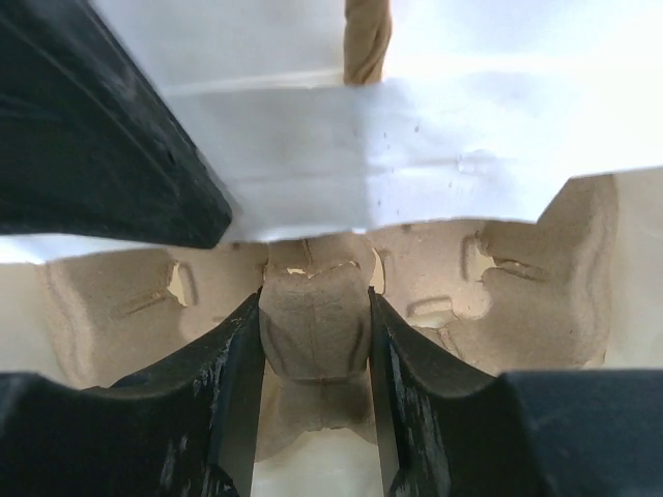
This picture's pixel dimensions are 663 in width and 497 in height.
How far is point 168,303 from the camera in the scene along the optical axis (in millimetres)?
165

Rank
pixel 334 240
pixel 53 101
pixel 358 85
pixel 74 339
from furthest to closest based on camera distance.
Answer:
pixel 74 339, pixel 334 240, pixel 358 85, pixel 53 101

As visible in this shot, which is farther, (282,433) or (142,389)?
(282,433)

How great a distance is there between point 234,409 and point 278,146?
58 mm

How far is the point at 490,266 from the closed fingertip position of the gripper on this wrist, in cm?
7.2

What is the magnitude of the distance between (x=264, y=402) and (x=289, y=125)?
0.315 feet

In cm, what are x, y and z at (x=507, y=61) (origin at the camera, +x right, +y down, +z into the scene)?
(3.1, -3.4, 7.2)

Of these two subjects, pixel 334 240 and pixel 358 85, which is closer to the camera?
pixel 358 85

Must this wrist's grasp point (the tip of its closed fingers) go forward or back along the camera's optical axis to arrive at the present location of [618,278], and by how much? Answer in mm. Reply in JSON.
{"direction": "forward", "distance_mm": 29}

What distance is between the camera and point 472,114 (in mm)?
78

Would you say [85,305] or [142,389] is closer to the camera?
[142,389]

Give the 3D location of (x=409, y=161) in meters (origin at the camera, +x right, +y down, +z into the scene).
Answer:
(0.015, -0.018, 0.083)

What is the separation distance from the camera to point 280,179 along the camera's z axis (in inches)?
3.31

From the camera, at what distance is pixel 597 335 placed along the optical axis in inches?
5.45

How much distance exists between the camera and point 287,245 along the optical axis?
0.401 feet

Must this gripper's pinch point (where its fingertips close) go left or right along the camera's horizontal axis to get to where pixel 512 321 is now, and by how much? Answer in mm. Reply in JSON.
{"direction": "right", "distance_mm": 75}

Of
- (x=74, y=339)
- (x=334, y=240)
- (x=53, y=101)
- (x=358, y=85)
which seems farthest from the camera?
(x=74, y=339)

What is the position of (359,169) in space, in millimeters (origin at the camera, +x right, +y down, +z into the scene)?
(5, -17, 83)

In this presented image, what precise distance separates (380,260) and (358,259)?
0.040 meters

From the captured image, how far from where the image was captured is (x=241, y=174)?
3.22 inches

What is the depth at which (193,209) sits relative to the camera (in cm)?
7.4

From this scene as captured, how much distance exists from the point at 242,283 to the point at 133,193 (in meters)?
0.097

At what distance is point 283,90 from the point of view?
0.071 metres

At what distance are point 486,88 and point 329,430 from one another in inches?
4.53

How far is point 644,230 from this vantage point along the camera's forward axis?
17.5 cm

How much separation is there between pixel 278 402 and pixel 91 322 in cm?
7.6

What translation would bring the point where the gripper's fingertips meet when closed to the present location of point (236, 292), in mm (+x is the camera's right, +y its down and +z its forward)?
(-33, -3, 14)
